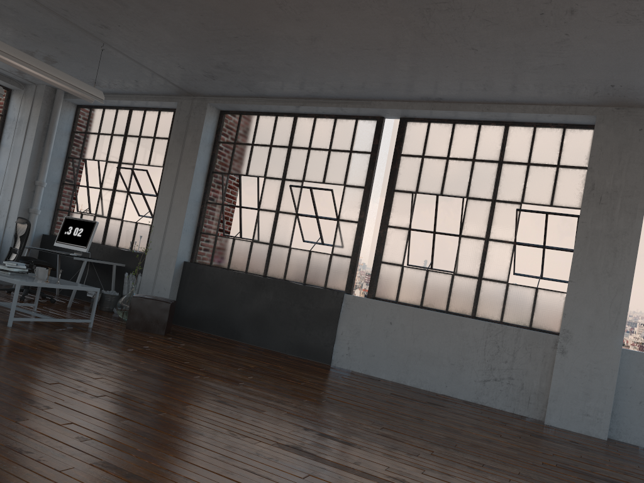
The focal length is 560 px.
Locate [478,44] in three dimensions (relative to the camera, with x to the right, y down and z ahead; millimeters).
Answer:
(1364, -1851, 4867)

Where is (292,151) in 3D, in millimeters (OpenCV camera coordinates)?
(-398, -1431, 7586)

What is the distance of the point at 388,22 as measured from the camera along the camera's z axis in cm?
478

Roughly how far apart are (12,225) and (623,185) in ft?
28.3

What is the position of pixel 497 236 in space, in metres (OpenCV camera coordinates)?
(1.98, -0.23, 6.29)

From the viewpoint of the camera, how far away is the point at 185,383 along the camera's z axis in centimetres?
435

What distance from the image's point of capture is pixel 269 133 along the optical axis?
7792 millimetres

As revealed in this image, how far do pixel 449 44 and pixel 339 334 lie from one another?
11.5 feet

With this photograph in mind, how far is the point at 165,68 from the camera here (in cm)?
707

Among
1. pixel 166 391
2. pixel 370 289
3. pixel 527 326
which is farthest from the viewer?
pixel 370 289

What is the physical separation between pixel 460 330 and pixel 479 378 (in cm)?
55

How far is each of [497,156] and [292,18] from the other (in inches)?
112

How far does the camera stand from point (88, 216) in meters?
9.12

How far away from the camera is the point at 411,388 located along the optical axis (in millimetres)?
6221

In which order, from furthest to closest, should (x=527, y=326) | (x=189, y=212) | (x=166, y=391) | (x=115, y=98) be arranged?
(x=115, y=98)
(x=189, y=212)
(x=527, y=326)
(x=166, y=391)

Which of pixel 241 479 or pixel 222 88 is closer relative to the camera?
pixel 241 479

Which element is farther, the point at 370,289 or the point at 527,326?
the point at 370,289

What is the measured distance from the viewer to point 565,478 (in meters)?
3.68

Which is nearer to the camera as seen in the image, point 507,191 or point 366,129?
point 507,191

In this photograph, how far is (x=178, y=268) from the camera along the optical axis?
787 cm

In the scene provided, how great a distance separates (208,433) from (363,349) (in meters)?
3.64

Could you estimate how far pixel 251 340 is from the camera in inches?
288

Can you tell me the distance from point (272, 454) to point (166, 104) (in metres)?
6.68
